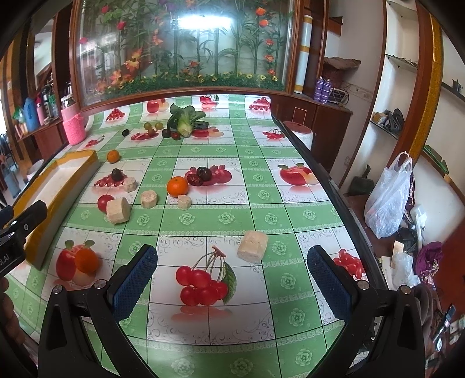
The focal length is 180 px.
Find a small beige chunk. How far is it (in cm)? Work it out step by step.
Pixel: (252, 247)
Opposite edges: (240, 242), (264, 250)
Span in the image = √((264 - 240)² + (250 - 242)²) = 25 px
Real span ≈ 2.9 cm
Depth = focal length × real span / span in the image = 180 × 2.9 / 25 = 20.9 cm
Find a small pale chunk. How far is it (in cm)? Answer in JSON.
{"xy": [149, 198], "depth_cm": 26.1}
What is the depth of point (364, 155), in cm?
102.8
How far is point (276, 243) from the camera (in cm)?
23.1
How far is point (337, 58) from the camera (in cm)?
98.0
